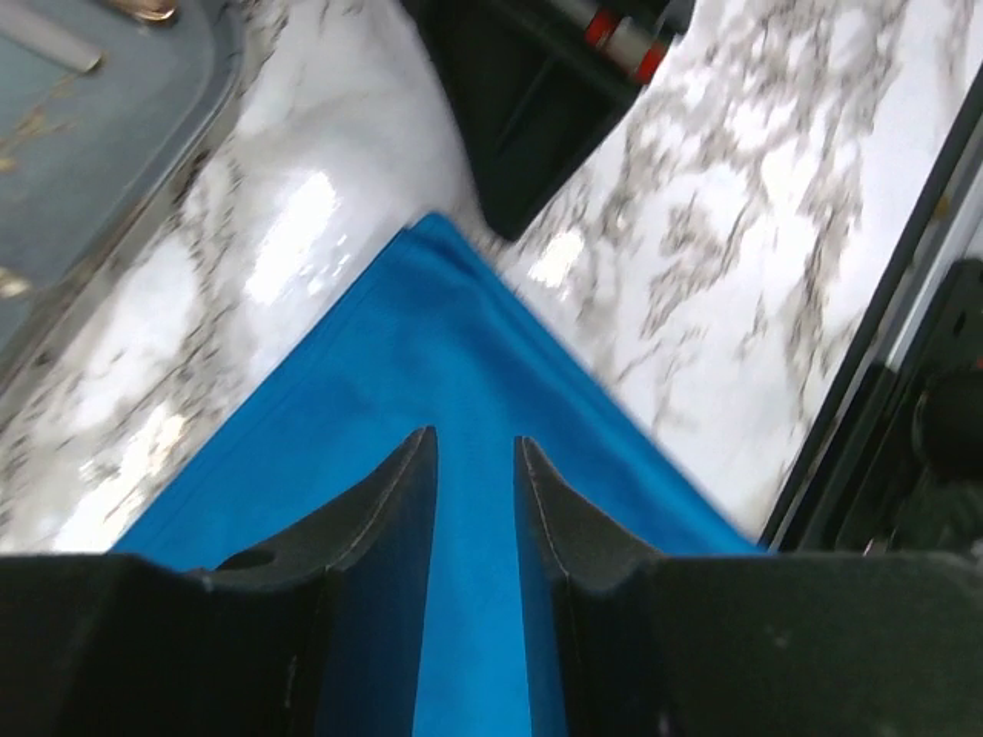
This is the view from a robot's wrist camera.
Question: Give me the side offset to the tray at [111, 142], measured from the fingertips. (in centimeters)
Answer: left by 12.6 cm

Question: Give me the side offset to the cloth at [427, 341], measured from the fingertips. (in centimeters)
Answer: left by 2.1 cm

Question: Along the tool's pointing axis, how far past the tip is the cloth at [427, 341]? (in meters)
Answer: about 0.086 m

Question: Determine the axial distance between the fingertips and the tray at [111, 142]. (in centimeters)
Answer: about 11.2 cm

